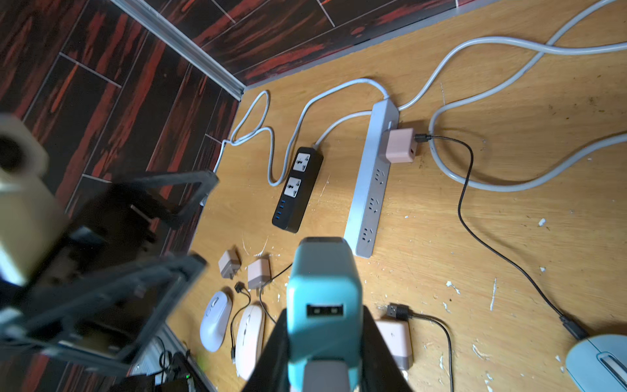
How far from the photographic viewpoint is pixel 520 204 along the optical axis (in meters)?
0.245

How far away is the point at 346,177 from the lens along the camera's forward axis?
398 millimetres

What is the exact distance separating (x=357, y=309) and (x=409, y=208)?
270 millimetres

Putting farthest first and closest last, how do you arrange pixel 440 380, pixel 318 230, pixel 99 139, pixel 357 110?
pixel 99 139, pixel 357 110, pixel 318 230, pixel 440 380

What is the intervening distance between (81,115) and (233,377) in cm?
65.1

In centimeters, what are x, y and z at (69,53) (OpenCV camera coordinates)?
(-56.4, -29.7, 49.8)

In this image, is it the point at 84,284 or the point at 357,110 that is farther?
the point at 357,110

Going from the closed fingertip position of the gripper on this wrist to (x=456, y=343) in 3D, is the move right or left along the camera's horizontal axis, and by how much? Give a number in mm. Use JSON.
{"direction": "right", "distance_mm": 154}

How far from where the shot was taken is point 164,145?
25.95 inches

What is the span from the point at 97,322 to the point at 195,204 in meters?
0.117

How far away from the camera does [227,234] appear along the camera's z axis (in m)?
0.565

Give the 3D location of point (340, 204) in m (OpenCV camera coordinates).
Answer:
(0.041, 0.018, 0.387)

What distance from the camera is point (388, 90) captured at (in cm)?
39.9

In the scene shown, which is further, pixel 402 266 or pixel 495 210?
pixel 402 266

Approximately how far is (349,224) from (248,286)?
0.935 ft

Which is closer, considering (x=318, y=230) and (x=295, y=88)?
(x=318, y=230)

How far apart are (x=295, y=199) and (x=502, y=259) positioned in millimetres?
306

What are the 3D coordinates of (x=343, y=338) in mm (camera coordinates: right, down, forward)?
(9, 46, 75)

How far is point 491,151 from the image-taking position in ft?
0.906

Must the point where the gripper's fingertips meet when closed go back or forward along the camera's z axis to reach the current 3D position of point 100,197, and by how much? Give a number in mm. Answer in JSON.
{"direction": "forward", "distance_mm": 75}

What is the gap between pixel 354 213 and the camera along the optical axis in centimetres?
31.6

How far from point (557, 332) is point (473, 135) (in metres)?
0.214

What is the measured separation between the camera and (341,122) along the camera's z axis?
1.456 ft

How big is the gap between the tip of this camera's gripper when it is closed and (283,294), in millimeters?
340

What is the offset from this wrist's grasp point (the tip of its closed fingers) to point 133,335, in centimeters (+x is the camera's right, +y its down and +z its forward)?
(-11.5, 3.1, 4.2)

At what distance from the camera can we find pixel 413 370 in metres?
0.260

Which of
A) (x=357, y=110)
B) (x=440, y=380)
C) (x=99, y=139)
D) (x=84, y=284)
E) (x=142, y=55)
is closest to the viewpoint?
(x=84, y=284)
